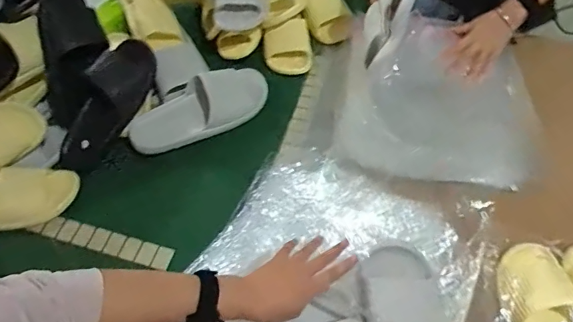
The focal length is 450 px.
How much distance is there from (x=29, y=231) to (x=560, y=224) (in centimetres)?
104.2

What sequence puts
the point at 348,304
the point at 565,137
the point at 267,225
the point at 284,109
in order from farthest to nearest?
the point at 565,137 → the point at 284,109 → the point at 267,225 → the point at 348,304

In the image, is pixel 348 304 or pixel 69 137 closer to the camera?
pixel 348 304

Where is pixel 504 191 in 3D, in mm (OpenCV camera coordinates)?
(384, 54, 801)

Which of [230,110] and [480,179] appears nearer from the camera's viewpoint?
[480,179]

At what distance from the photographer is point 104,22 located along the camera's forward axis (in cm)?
97.7

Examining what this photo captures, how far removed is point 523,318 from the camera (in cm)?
66.3

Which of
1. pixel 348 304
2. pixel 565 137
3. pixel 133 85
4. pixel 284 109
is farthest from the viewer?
pixel 565 137

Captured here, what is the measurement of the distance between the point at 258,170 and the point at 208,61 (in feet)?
1.02

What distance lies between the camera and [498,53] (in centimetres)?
90.0

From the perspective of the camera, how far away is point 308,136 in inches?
34.43

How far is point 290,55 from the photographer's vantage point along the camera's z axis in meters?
0.96

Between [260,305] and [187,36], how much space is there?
67.7cm

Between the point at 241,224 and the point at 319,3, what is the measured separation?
1.688 feet

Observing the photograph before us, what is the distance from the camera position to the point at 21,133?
0.78 m

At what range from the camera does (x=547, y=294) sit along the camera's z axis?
66.1 centimetres

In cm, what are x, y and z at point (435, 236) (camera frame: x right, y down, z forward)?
(23.7, 12.0, 72.4)

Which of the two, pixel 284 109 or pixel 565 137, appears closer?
pixel 284 109

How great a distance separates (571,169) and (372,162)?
49.8 cm

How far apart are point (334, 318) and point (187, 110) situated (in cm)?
49.3

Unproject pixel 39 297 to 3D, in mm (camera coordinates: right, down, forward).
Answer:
(-213, 118, 392)

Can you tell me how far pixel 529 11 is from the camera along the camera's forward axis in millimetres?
869

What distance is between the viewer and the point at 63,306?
1.329ft
